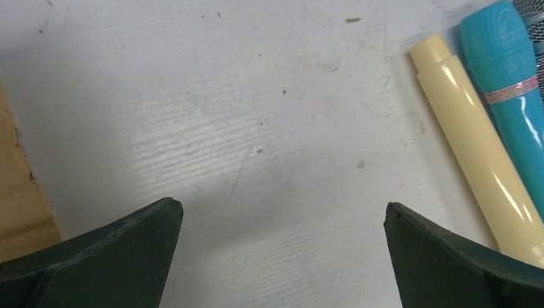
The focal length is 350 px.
The camera sees the cream microphone at (x=478, y=148) at a depth of 0.248 m.
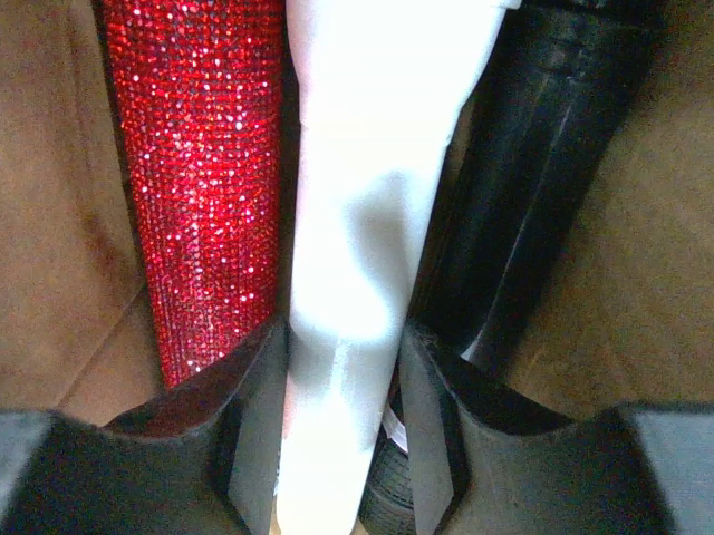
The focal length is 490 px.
The camera sees the white microphone at (x=363, y=223) at a depth of 0.116 m.
